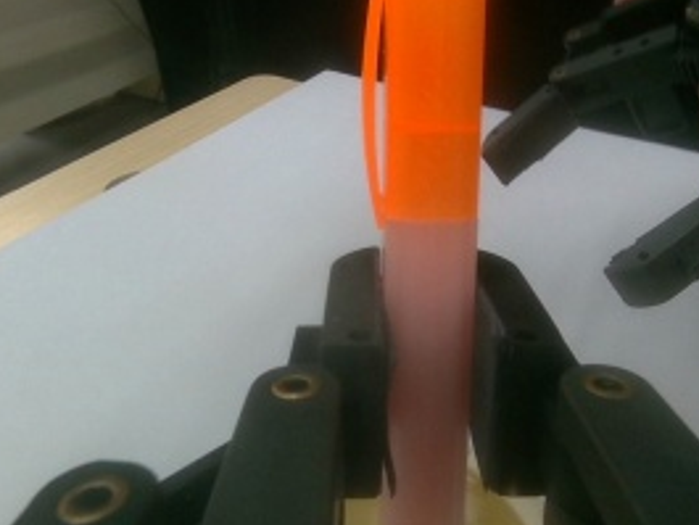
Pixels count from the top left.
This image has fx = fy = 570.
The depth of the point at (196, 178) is 452mm.
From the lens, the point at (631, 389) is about 70mm away.
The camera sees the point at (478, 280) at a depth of 93mm.
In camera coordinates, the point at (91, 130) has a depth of 1872mm.
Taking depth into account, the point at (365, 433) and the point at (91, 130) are 2031mm apart.
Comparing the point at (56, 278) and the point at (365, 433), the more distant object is the point at (56, 278).
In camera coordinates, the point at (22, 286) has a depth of 359mm.
